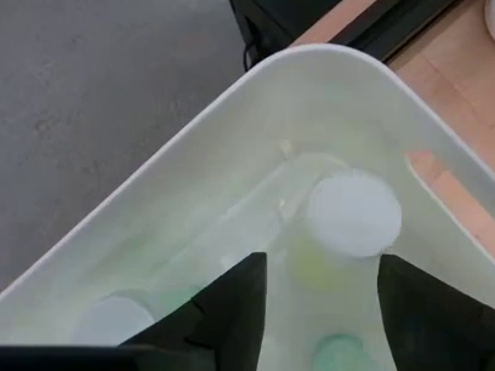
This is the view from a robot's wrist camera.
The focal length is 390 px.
How far are the tips of the gripper jaws from the white plastic bin near x=322, y=115, in inches? Leave out the unit.
Answer:
2.3
